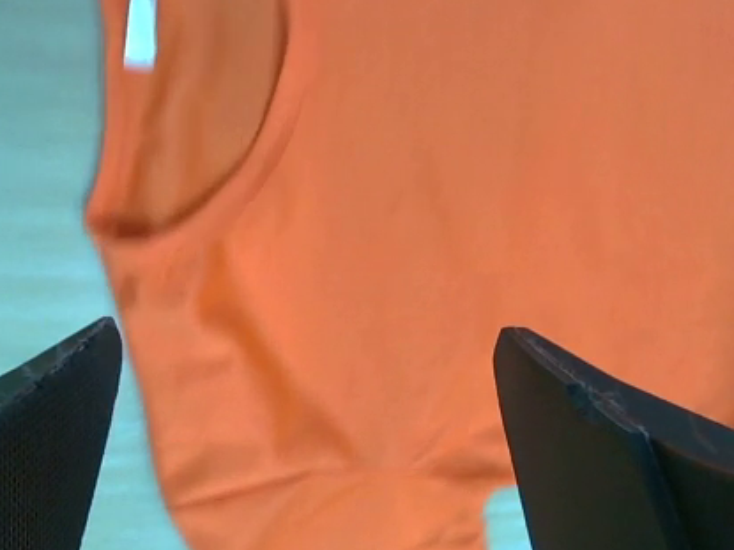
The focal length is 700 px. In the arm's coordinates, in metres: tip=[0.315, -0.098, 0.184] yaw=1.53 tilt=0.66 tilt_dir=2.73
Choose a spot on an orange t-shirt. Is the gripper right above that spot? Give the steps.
Orange t-shirt: at (545, 75)
Going straight down, the gripper lands at: (212, 189)
Gap right in the picture ≈ 0.160 m
Gap up in the picture ≈ 0.049 m
Picture right, in the arm's axes = (cos(yaw), sin(yaw)) = (cos(1.53), sin(1.53)) = (0.041, 0.999)
Picture up, in the arm's axes = (-sin(yaw), cos(yaw)) = (-0.999, 0.041)
Move = gap right × picture right + gap up × picture up = 0.160 × (0.041, 0.999) + 0.049 × (-0.999, 0.041) = (-0.042, 0.162) m
New position = tip + move = (0.315, -0.098) + (-0.042, 0.162) = (0.273, 0.064) m
Length of the move = √((-0.042)² + 0.162²) = 0.167 m
Lined up (within 0.02 m)? 0.167 ≥ 0.02, so no
